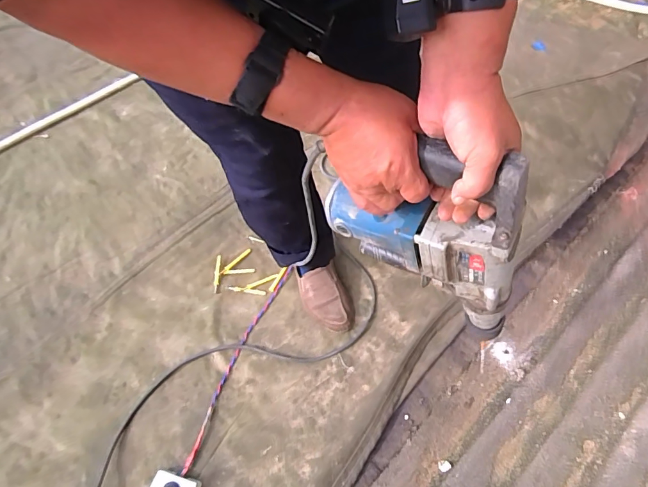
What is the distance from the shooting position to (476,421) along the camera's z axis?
30.46 inches

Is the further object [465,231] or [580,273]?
[580,273]

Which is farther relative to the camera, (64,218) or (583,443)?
(64,218)

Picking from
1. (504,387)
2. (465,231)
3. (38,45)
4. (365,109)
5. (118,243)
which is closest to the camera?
(365,109)

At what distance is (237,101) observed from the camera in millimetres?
334

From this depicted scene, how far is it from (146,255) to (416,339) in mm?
702

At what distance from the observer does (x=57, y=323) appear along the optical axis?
107.6cm

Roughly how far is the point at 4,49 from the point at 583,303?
6.581 feet

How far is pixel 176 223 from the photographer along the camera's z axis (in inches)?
45.97

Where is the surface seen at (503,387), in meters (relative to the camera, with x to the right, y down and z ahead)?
(0.367, 0.292, 0.787)

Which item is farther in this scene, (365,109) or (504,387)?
(504,387)

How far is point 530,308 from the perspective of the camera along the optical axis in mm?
871

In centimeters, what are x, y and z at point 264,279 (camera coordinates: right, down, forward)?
(-13.1, 8.5, 101.6)

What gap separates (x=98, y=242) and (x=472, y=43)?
1115mm

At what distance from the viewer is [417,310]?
3.042ft

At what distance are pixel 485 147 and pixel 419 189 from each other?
0.08 m

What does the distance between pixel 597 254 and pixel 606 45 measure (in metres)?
0.81

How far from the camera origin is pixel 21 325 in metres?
1.08

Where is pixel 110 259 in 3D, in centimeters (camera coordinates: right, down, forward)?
(-52.9, 4.0, 114.3)

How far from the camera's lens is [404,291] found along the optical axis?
3.131 feet

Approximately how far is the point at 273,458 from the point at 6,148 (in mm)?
1221

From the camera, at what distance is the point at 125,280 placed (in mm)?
1093

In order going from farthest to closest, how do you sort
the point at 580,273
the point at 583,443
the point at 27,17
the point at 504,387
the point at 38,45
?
the point at 38,45
the point at 580,273
the point at 504,387
the point at 583,443
the point at 27,17
